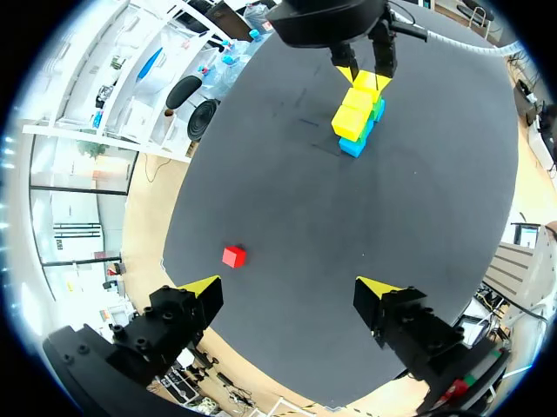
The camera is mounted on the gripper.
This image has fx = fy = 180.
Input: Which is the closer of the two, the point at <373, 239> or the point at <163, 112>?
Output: The point at <373, 239>
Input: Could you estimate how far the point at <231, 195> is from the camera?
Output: 35.7 cm
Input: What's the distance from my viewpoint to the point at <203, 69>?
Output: 91.6 cm
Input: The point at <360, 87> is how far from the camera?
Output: 17.8 cm
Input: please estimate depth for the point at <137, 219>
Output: 204.3 cm
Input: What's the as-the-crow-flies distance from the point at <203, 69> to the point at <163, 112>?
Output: 46.1 cm
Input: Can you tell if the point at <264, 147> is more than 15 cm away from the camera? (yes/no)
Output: Yes
